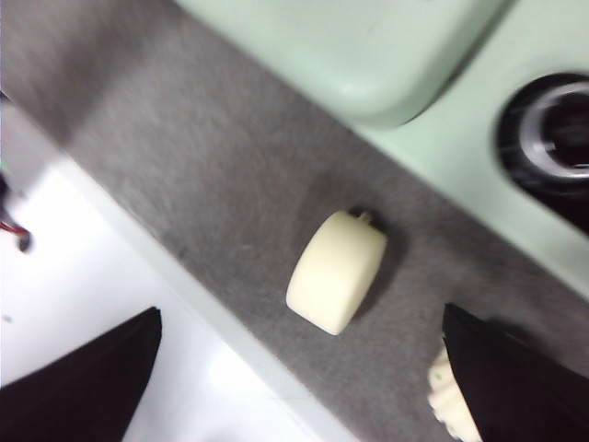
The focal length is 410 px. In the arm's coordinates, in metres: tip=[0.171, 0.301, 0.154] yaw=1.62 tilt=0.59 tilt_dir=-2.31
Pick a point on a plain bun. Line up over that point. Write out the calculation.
Plain bun: at (336, 272)
Where the gripper would land: (396, 280)
Error right in the image ≈ -0.023 m
Error up in the image ≈ 0.006 m
Image right, in the arm's axes = (cos(yaw), sin(yaw)) = (cos(1.62), sin(1.62)) = (-0.049, 0.999)
Image up, in the arm's axes = (-sin(yaw), cos(yaw)) = (-0.999, -0.049)
Move = error right × image right + error up × image up = -0.023 × (-0.049, 0.999) + 0.006 × (-0.999, -0.049) = (-0.005, -0.023) m
Goal = tip + move = (0.171, 0.301) + (-0.005, -0.023) = (0.166, 0.278) m
Distance to move = √((-0.005)² + (-0.023)²) = 0.024 m
Already lined up (within 0.02 m)? 0.024 ≥ 0.02, so no
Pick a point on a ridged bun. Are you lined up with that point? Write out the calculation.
Ridged bun: at (451, 399)
Where the gripper would land: (396, 280)
Error right in the image ≈ 0.030 m
Error up in the image ≈ -0.058 m
Image right, in the arm's axes = (cos(yaw), sin(yaw)) = (cos(1.62), sin(1.62)) = (-0.049, 0.999)
Image up, in the arm's axes = (-sin(yaw), cos(yaw)) = (-0.999, -0.049)
Move = error right × image right + error up × image up = 0.030 × (-0.049, 0.999) + (-0.058) × (-0.999, -0.049) = (0.056, 0.033) m
Goal = tip + move = (0.171, 0.301) + (0.056, 0.033) = (0.227, 0.334) m
Distance to move = √(0.056² + 0.033²) = 0.065 m
Lined up (within 0.02 m)? 0.065 ≥ 0.02, so no
